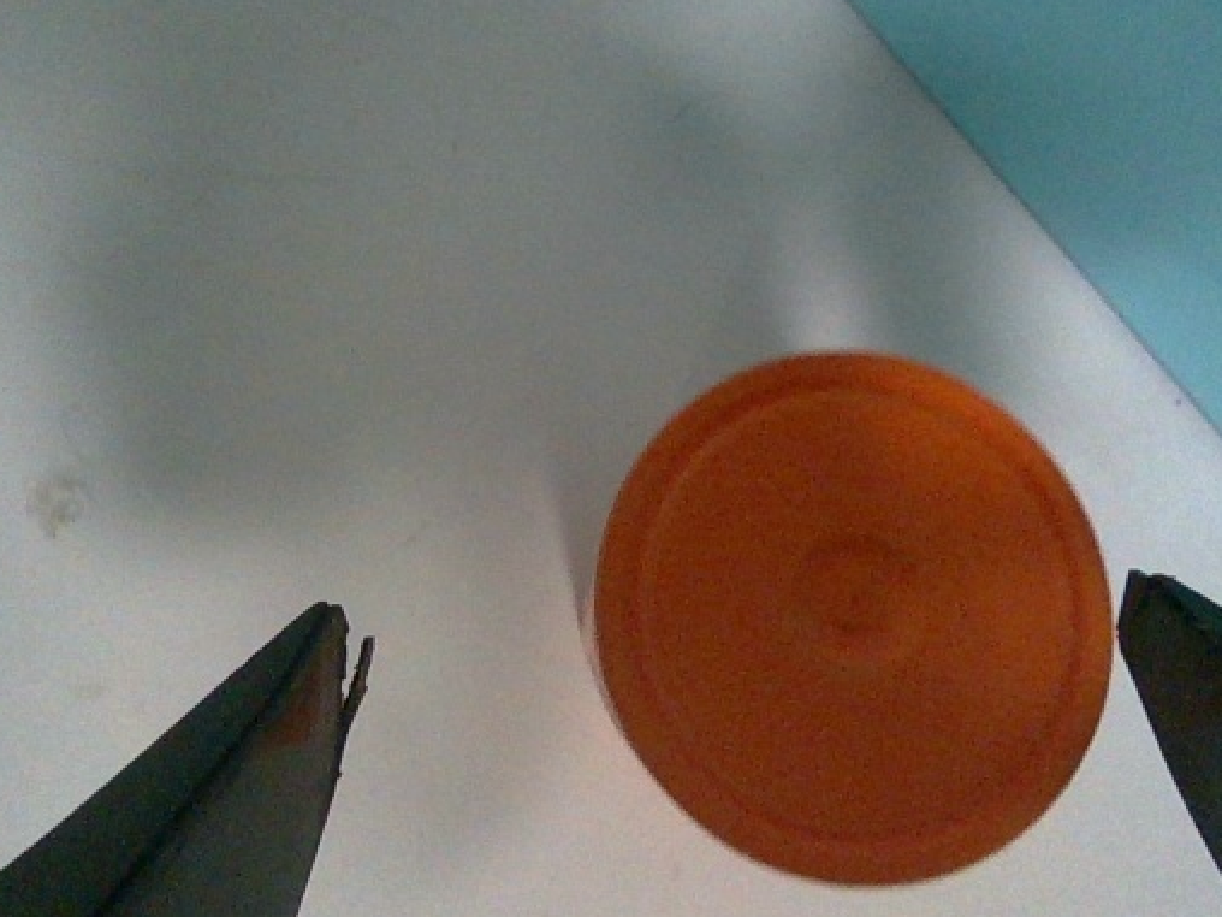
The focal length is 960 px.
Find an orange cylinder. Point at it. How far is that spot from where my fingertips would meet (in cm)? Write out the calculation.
Where the fingertips would meet: pixel (694, 611), depth ≈ 10.0 cm
Orange cylinder: pixel (852, 639), depth ≈ 8.4 cm
Ahead = object depth − fingertip depth = 8.4 − 10.0 = -1.6 cm
Right of the fingertips ≈ 1.3 cm
Down from the fingertips ≈ -0.1 cm
Total distance = √(ahead² + right² + down²) = √((-1.6)² + 1.3² + (-0.1)²) = 2.1 cm
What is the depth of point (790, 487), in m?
0.09
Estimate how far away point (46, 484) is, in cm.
15.7
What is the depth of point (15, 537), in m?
0.15
